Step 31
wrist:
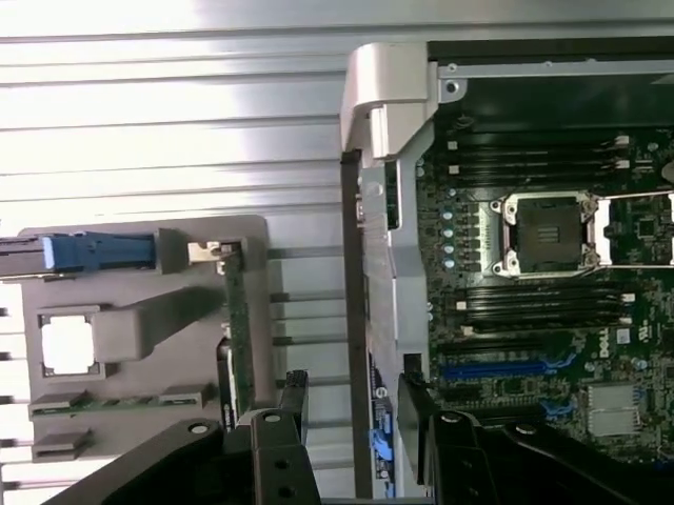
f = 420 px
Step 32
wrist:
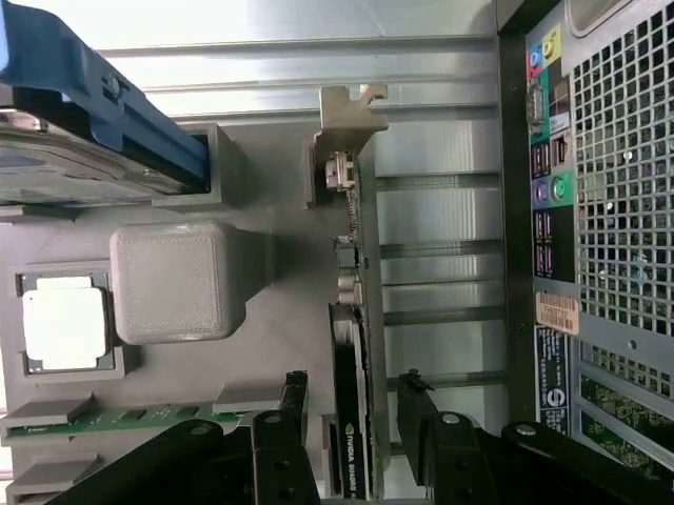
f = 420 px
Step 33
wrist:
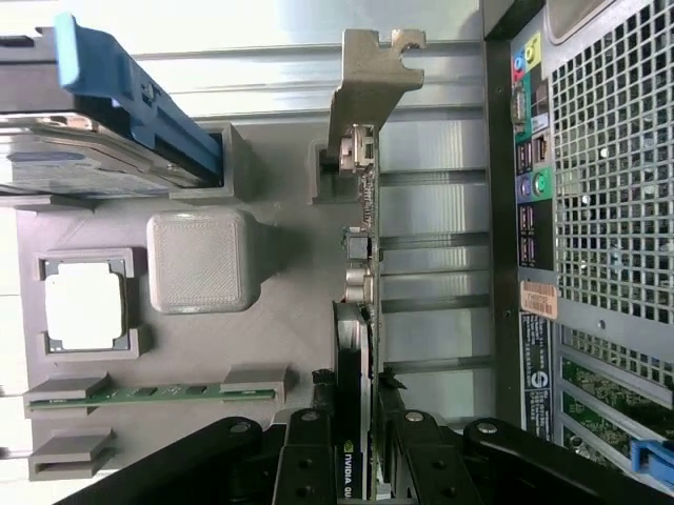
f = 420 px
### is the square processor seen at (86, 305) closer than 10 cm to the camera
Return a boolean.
False

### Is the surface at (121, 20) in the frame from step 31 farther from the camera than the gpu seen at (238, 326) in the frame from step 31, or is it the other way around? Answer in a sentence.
When the surface at (121, 20) in the frame from step 31 and the gpu seen at (238, 326) in the frame from step 31 are compared by camera distance, the farther is the surface at (121, 20) in the frame from step 31.

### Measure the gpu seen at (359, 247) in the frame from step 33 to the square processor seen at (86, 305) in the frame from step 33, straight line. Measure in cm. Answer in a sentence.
The estimated distance from the square processor seen at (86, 305) in the frame from step 33 to the gpu seen at (359, 247) in the frame from step 33 is 18 cm.

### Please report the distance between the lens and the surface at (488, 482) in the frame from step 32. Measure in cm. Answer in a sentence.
The camera is separated from the surface at (488, 482) in the frame from step 32 by 8 cm.

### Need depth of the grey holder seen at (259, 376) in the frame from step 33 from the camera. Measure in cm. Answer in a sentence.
The depth at the grey holder seen at (259, 376) in the frame from step 33 is 25 cm.

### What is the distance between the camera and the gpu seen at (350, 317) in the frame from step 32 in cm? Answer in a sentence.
The gpu seen at (350, 317) in the frame from step 32 has a depth from the camera of 16 cm.

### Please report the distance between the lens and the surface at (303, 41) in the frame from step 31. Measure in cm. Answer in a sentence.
The estimated depth of the surface at (303, 41) in the frame from step 31 from the camera is 37 cm.

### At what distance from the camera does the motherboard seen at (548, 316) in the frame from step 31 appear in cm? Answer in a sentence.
As far as I can tell, the motherboard seen at (548, 316) in the frame from step 31 is 36 cm from the camera.

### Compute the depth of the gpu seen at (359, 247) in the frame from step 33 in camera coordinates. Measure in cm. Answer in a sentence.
Looking through the camera, the gpu seen at (359, 247) in the frame from step 33 is about 14 cm away.

